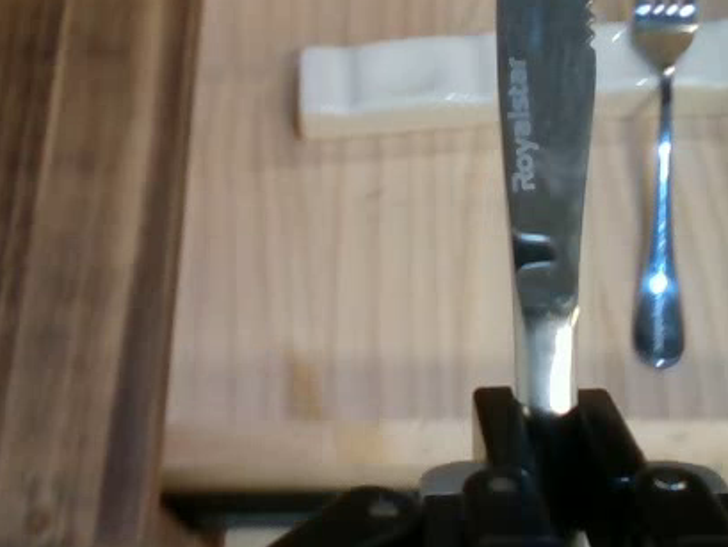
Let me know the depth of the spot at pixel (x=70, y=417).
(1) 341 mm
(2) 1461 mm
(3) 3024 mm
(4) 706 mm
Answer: 1
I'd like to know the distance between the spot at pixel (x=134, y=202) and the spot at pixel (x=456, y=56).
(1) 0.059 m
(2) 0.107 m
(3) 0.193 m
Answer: 3
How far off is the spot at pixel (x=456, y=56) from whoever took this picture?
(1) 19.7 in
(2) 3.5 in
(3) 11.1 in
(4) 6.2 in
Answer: 1
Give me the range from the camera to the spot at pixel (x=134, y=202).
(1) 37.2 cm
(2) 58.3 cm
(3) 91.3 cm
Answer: 1
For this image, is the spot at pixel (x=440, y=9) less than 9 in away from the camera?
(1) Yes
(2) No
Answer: 2
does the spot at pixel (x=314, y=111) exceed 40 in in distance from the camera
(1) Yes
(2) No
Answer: 2
